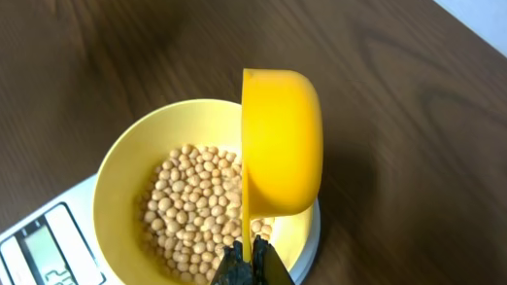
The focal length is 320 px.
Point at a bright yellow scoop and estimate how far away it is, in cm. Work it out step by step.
Location: (281, 116)
Opposite edges: (242, 151), (321, 151)
Apparent span = 321 − 242 = 79 px
Physical span ≈ 2.8 cm
Distance from the camera = focal length × physical span ÷ apparent span = 320 × 2.8 ÷ 79 = 11.3 cm
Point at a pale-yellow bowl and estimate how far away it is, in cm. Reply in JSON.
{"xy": [197, 122], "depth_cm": 20.4}
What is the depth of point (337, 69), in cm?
31.4
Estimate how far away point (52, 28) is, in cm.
31.9
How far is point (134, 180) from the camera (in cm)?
19.7
